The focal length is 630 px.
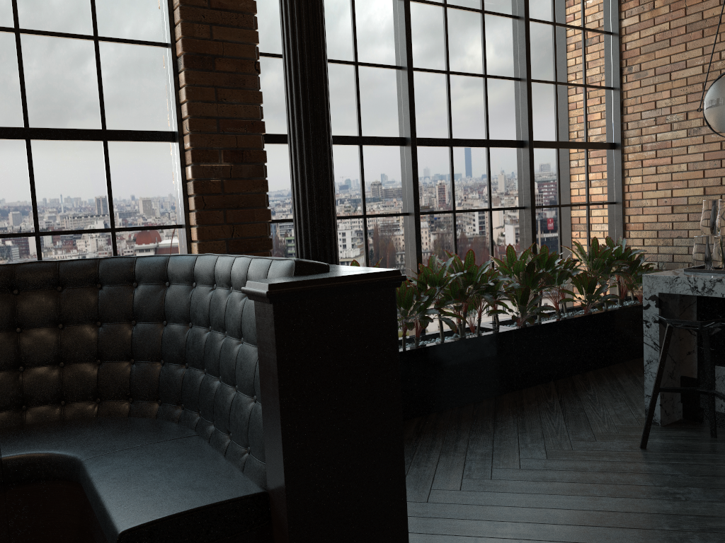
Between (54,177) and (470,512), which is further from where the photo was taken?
(54,177)

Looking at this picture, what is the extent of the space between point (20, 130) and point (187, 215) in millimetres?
965

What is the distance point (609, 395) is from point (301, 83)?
3056 mm

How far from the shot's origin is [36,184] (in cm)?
339

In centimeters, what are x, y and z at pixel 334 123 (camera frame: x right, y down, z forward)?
(-19, -103, 435)

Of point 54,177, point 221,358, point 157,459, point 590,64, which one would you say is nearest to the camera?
point 157,459

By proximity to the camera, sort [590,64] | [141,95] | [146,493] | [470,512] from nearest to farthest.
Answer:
[146,493], [470,512], [141,95], [590,64]

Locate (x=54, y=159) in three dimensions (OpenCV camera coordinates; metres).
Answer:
(-1.69, -0.61, 3.43)

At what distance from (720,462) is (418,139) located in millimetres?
2853

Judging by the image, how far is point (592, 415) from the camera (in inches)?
156

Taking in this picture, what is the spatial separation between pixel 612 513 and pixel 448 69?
3402mm

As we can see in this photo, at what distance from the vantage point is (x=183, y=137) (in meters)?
3.72

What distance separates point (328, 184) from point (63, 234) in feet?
5.37

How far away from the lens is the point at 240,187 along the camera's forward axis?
3.79 meters

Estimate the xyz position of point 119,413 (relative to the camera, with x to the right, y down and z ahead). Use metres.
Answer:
(-1.09, 0.64, 2.81)

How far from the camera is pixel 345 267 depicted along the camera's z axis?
220 cm

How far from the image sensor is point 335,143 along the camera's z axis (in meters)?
4.35

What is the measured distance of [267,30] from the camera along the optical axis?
13.3 ft

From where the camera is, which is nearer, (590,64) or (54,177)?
(54,177)

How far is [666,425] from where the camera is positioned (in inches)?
146

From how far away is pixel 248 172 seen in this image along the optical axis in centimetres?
381

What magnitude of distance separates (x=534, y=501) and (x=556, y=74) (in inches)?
155

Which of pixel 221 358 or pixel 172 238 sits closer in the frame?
pixel 221 358
